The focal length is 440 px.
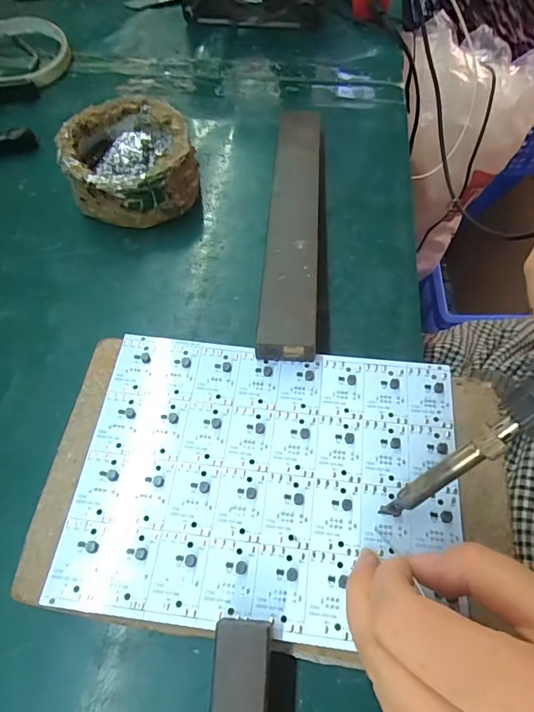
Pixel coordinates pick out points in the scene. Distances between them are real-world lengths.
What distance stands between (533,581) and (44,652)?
0.192 meters

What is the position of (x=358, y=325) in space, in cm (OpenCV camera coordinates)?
(5.4, -1.8, 26.0)

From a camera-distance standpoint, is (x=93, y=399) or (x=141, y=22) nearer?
(x=93, y=399)

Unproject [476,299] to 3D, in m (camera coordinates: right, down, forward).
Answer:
(0.523, -0.142, 1.099)

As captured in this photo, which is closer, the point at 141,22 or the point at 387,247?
the point at 387,247

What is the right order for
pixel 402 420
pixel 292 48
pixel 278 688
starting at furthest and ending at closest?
pixel 292 48 > pixel 402 420 > pixel 278 688

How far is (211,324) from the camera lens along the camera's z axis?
10.30 inches

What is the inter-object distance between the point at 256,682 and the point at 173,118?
1.019ft

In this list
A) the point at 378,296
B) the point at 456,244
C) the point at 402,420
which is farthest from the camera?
the point at 456,244

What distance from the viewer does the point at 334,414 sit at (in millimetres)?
214

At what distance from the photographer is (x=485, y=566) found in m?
0.150

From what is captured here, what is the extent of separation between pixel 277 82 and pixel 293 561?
36.0 centimetres

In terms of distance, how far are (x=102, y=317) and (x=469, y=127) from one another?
631 millimetres

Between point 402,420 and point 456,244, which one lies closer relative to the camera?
point 402,420

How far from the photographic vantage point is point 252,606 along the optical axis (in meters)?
0.177

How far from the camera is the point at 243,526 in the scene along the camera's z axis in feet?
0.627

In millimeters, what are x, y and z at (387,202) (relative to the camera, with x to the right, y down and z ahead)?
(83, -105, 302)

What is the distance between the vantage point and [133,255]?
286 millimetres

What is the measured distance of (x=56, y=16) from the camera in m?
0.409

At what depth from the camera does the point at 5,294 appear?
27.4cm

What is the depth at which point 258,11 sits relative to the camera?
39.7 cm

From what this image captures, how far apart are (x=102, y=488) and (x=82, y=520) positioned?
1.5 centimetres

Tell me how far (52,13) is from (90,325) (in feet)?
1.161
